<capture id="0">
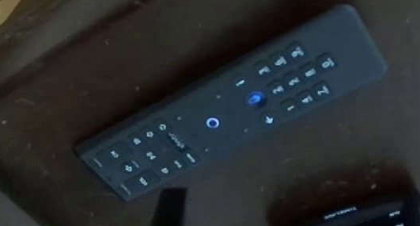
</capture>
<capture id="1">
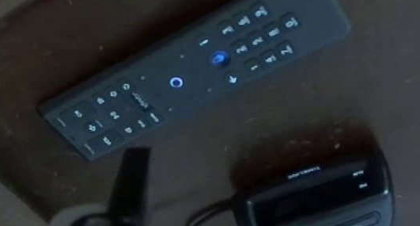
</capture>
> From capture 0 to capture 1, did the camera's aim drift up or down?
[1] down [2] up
1
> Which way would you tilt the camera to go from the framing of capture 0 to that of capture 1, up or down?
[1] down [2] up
1
